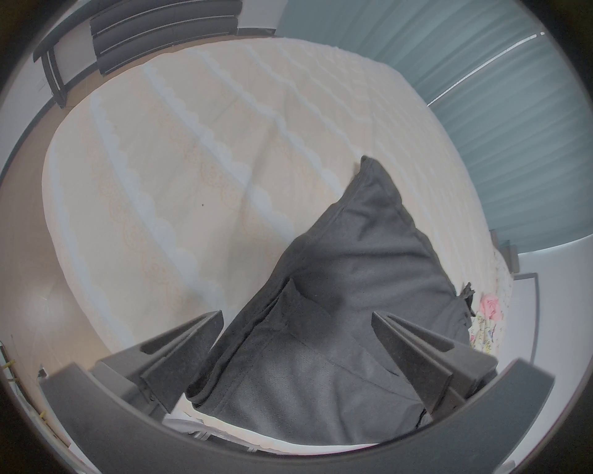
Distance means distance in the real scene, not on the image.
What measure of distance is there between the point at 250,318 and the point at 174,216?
9.6 centimetres

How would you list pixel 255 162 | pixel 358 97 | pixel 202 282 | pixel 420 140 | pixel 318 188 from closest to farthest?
pixel 202 282 < pixel 255 162 < pixel 318 188 < pixel 358 97 < pixel 420 140

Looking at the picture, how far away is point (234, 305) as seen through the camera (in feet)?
0.359

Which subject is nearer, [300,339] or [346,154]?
[300,339]

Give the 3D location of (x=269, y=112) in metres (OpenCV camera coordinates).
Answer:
(-0.030, -0.143, 0.154)

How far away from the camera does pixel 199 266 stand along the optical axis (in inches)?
4.11

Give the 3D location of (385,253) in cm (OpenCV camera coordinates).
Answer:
(10.0, 1.8, 16.4)

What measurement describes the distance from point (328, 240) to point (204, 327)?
11.5cm

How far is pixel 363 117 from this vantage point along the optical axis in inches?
8.77

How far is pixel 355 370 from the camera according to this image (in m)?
0.127

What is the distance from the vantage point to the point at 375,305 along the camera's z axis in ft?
0.486

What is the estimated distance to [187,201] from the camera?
10.8cm

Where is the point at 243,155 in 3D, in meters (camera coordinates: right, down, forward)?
(-0.047, -0.074, 0.132)

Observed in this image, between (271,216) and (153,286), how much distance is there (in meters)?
0.105

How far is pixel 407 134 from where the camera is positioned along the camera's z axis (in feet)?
0.948

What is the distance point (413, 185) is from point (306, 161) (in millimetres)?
210

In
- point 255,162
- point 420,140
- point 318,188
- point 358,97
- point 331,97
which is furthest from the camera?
point 420,140

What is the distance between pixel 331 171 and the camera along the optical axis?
168 mm

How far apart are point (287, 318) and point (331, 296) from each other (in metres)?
0.043

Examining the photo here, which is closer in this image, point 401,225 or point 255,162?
point 255,162

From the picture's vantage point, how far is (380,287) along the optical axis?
154 millimetres

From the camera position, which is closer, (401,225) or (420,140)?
(401,225)

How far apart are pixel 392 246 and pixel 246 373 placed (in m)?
0.192
